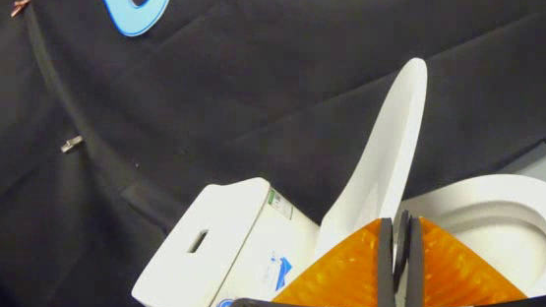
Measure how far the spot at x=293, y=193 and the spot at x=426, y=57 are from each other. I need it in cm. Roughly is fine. 64 centimetres
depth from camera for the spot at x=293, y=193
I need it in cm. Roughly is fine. 106 centimetres
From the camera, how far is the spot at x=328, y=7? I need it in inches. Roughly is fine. 26 inches
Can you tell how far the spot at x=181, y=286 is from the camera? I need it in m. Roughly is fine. 0.47 metres
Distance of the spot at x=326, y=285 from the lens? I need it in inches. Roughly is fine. 4 inches
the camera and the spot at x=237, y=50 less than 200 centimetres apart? yes
